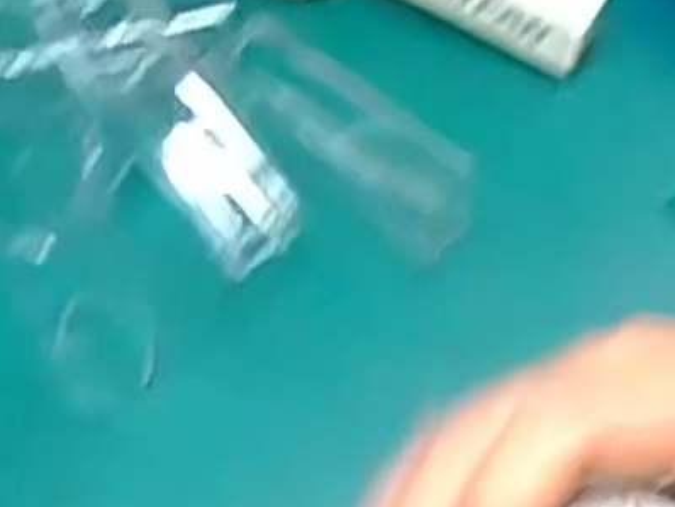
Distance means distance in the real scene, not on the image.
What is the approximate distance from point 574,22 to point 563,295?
3.99 inches

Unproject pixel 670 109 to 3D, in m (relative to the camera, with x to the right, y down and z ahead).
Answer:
(0.124, -0.054, 0.452)

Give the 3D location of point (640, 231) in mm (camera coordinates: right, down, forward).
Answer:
(106, -8, 424)

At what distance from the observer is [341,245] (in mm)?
418

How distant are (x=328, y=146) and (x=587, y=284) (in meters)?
0.102

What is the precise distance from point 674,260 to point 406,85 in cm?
11.3

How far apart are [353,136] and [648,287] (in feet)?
0.383

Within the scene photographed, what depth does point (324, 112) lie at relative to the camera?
0.416 m

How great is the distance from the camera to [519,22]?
45.6cm

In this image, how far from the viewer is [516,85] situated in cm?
46.4

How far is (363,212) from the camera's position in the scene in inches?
16.47

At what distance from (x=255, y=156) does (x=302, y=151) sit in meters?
0.015

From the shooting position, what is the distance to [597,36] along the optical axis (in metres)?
0.460

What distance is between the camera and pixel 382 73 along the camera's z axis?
0.439 meters

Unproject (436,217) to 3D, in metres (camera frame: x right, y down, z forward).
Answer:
(0.034, -0.012, 0.422)

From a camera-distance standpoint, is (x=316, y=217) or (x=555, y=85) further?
(x=555, y=85)

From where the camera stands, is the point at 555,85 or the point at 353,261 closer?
the point at 353,261

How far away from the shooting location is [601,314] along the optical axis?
0.426 m

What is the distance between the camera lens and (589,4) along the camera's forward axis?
444mm

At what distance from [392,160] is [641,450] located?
0.206m
